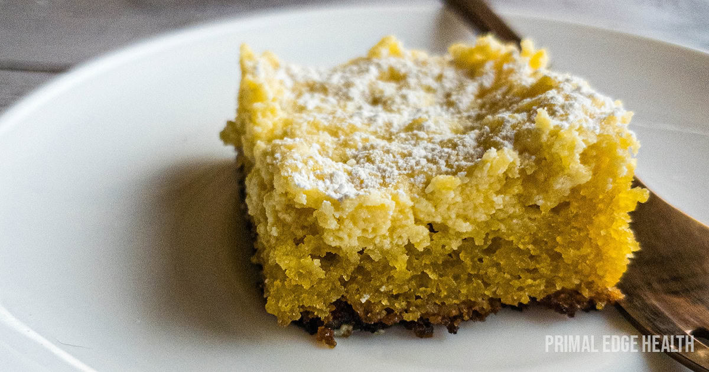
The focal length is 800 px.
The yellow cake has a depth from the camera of 12.6cm.
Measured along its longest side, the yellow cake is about 6.7cm.
